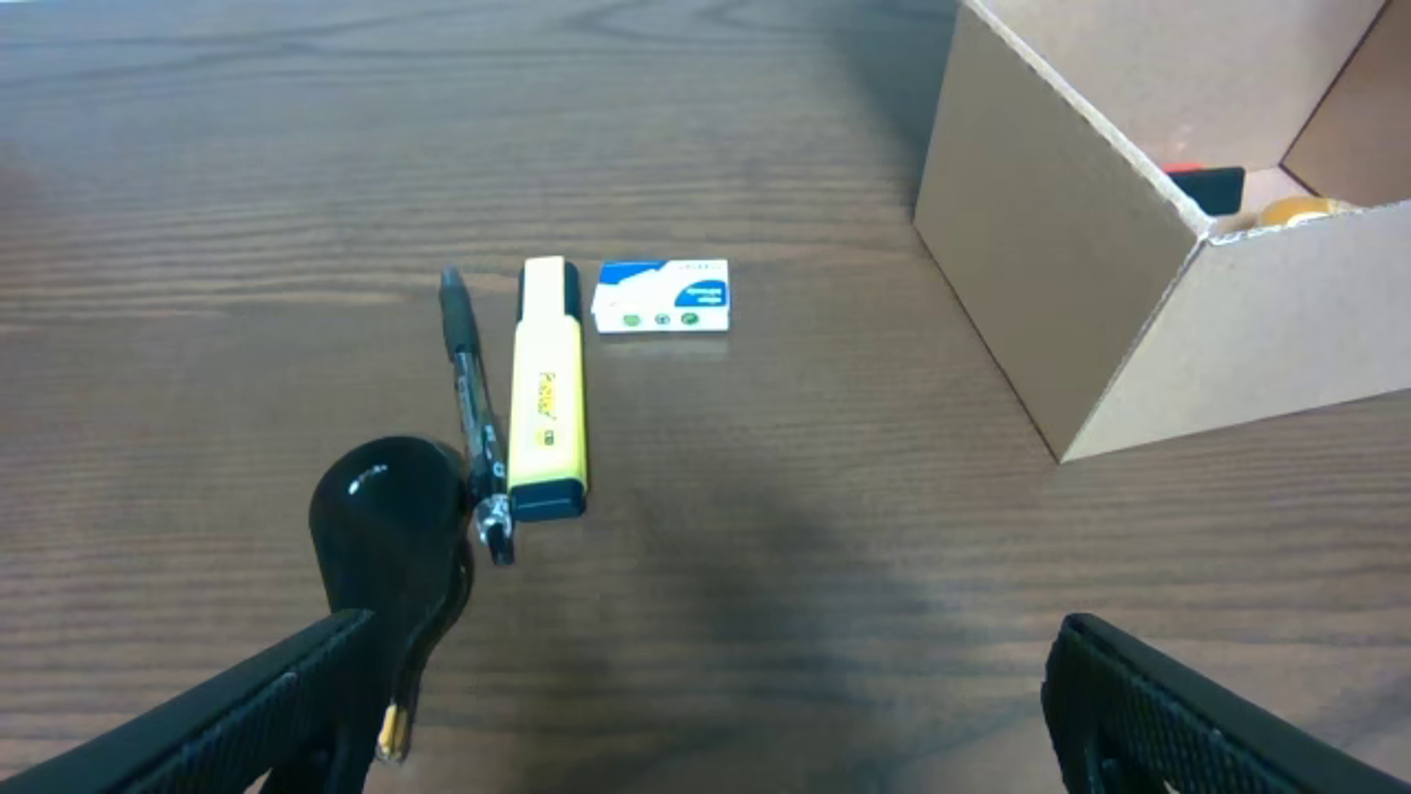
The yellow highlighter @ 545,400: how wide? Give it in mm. 25 millimetres or so.
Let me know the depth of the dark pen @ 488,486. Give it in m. 0.232 metres, roughly.
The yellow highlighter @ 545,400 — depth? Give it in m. Around 0.249 metres.
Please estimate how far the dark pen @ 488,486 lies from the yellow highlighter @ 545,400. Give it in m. Estimated: 0.036 metres.
